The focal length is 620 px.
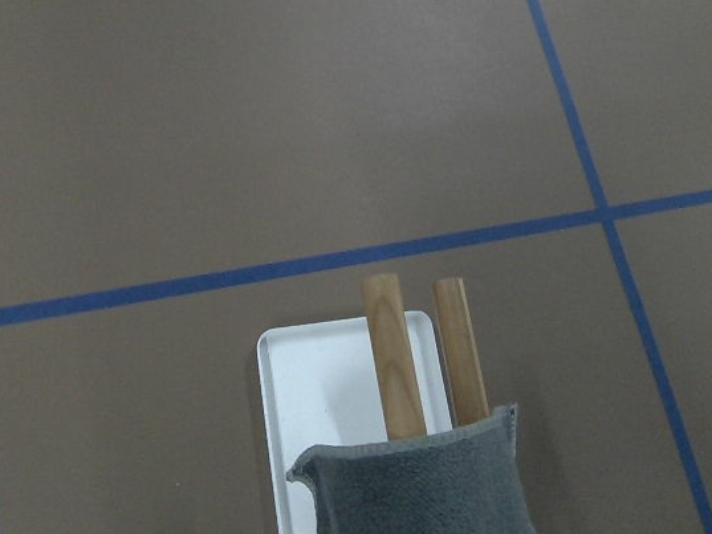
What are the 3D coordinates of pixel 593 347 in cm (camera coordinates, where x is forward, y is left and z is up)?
(40.9, -15.5, -5.3)

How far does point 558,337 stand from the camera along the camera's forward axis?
1.328 feet

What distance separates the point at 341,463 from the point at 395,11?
0.326m

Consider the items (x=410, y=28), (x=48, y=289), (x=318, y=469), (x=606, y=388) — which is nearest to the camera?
(x=318, y=469)

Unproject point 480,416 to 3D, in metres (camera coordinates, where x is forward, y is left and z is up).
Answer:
(0.262, -0.052, -0.063)

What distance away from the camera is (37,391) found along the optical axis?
1.043 ft

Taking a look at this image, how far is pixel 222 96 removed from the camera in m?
0.384

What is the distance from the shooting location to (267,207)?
0.374 m

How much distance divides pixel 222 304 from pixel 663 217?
318 millimetres

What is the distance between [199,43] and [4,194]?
0.150m

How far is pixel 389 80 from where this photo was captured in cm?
41.8

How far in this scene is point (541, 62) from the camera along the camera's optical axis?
1.495ft

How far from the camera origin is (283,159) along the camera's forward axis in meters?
0.384

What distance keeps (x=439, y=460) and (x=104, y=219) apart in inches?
9.24

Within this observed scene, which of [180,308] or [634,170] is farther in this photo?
[634,170]

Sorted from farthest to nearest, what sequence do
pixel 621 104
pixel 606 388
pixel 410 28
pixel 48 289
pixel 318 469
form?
pixel 621 104
pixel 410 28
pixel 606 388
pixel 48 289
pixel 318 469

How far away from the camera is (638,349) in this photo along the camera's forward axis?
1.371ft

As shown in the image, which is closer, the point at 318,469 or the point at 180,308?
the point at 318,469

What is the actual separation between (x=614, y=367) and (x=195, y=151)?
30.1cm

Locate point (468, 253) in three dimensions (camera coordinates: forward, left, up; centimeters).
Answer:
(40.2, -7.3, 0.9)

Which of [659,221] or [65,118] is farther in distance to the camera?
[659,221]

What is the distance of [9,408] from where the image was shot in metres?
0.313

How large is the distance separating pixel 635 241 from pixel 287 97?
26.1cm
